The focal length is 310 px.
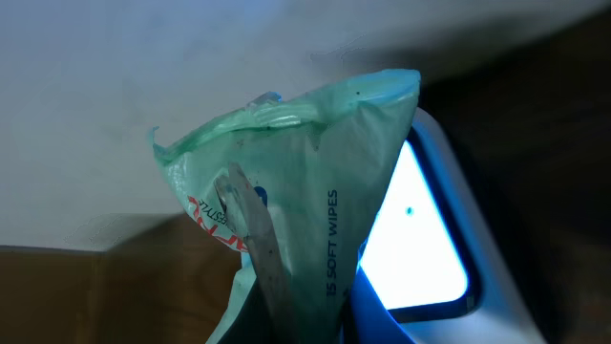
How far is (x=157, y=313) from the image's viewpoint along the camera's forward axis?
445 mm

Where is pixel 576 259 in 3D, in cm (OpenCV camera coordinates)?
(13.0, 4.2, 14.6)

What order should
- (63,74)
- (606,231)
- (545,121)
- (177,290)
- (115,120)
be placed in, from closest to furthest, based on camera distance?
(606,231)
(545,121)
(63,74)
(115,120)
(177,290)

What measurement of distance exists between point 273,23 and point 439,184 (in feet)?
0.412

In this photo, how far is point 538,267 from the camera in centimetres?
15.5

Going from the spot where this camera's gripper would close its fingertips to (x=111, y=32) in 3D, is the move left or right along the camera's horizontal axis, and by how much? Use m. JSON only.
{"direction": "left", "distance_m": 0.109}

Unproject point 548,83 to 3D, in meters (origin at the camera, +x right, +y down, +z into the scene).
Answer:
(0.139, -0.049, 0.173)

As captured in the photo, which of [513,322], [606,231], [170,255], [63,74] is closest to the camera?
[513,322]

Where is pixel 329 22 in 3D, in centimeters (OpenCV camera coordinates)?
(1.5, -8.4, 17.6)

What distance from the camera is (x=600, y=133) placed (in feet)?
0.499

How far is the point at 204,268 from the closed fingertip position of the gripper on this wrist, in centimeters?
32.3

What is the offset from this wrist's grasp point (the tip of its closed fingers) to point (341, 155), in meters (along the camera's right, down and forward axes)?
(0.010, -0.039, -0.016)

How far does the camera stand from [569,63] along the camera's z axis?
0.168 metres

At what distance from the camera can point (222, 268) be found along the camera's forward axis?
0.355 metres

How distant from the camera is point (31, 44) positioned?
18.0 centimetres

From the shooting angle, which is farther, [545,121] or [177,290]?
[177,290]

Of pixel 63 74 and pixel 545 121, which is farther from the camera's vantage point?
pixel 63 74

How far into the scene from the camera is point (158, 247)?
1.641ft

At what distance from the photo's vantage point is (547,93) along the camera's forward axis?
172 millimetres

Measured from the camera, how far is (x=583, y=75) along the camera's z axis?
0.533 ft

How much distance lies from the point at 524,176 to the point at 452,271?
9.2 centimetres

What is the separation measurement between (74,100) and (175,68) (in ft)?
0.282

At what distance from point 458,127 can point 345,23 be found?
0.327 ft

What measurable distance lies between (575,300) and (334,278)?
14.3cm

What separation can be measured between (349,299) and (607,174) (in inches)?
6.23

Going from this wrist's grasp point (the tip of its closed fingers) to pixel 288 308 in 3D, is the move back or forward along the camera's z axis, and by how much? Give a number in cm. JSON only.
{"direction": "back", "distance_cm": 3.0}
